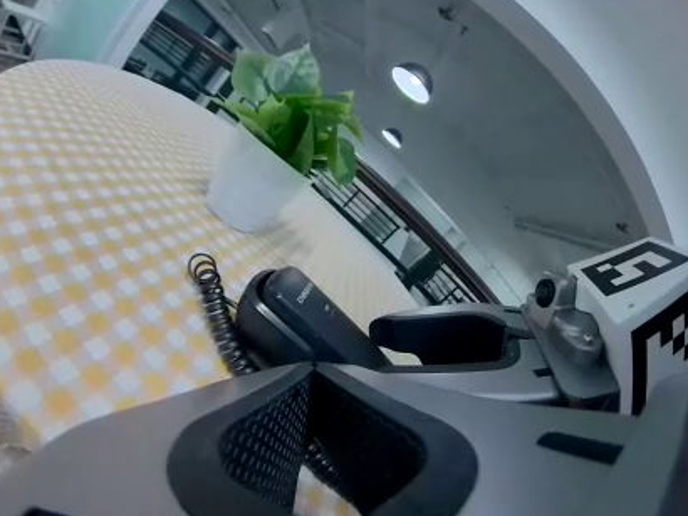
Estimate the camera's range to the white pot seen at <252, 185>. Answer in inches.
The range from the camera to the white pot seen at <252, 185> is 9.9 inches.
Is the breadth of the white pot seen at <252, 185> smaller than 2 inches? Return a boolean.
False
